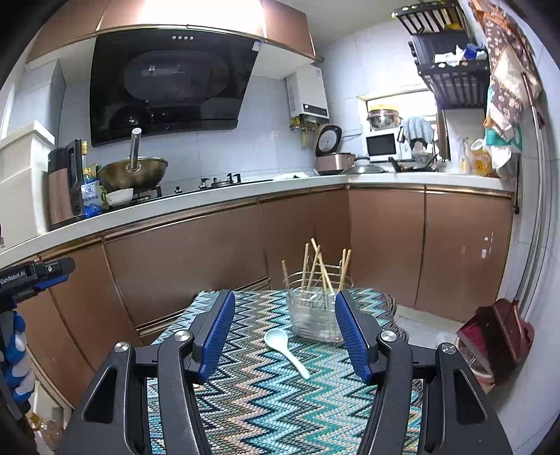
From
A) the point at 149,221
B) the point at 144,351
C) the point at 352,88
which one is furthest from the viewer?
the point at 352,88

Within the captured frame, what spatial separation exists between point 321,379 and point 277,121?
1591 millimetres

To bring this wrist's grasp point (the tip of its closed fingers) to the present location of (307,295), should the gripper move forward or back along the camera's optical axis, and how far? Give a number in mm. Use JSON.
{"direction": "forward", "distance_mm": 286}

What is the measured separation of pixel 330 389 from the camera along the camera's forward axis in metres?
0.300

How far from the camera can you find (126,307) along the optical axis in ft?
1.723

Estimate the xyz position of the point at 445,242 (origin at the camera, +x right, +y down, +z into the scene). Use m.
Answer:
(0.739, 0.019, 0.800)

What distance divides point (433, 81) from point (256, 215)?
41.87 inches

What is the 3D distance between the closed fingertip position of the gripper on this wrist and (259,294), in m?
0.549

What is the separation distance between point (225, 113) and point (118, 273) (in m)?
1.041

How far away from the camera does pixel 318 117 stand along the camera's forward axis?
5.011 ft

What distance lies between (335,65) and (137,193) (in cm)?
187.8

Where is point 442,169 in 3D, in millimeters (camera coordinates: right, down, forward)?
(1026, -448, 1082)

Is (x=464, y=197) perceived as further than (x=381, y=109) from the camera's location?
No

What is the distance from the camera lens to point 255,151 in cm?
137.7

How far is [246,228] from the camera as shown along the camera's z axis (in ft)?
2.577

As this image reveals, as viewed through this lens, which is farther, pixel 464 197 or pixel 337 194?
pixel 337 194

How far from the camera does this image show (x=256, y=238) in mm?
820

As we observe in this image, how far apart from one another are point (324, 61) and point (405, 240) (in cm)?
177.6

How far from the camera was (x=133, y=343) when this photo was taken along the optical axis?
53.6 centimetres

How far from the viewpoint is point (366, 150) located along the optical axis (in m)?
1.531

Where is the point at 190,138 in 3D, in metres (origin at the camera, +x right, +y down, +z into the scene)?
(-0.557, -0.589, 1.086)

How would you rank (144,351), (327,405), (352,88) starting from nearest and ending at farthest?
(144,351), (327,405), (352,88)

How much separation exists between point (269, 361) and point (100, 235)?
57.2 cm

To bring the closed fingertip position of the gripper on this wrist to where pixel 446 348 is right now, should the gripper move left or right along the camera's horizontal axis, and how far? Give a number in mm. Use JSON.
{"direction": "right", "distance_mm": 65}

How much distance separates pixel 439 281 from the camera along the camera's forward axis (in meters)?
0.854

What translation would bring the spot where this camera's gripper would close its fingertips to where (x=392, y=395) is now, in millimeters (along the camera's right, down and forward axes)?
(32, 12, -82)
